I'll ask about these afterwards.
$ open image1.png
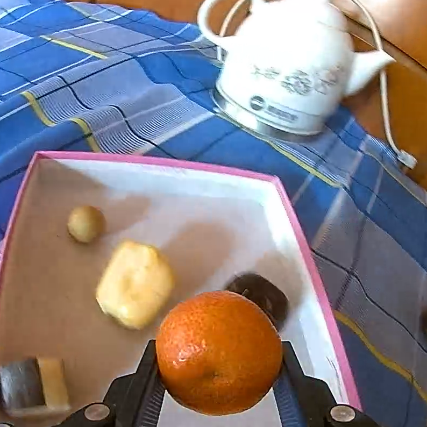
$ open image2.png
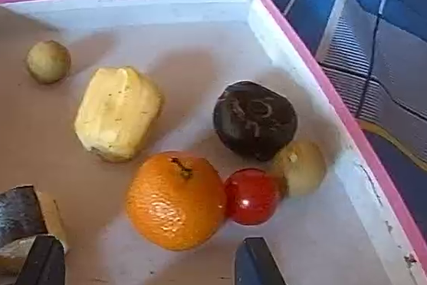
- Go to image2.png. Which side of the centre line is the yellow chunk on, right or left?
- Left.
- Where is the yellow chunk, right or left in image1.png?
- Left.
